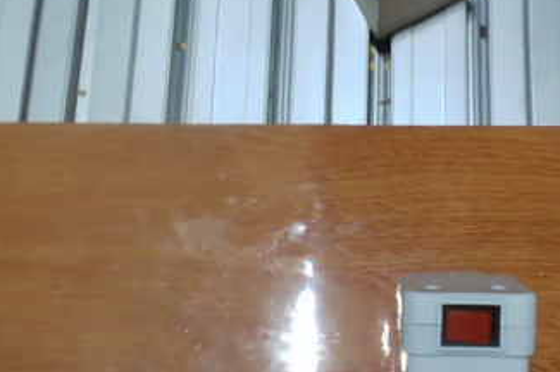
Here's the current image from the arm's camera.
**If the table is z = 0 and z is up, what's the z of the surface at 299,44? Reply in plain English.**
The surface at 299,44 is 0.0 centimeters above the table.

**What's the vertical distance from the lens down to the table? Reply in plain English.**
The lens's height over the table is 32.5 centimeters.

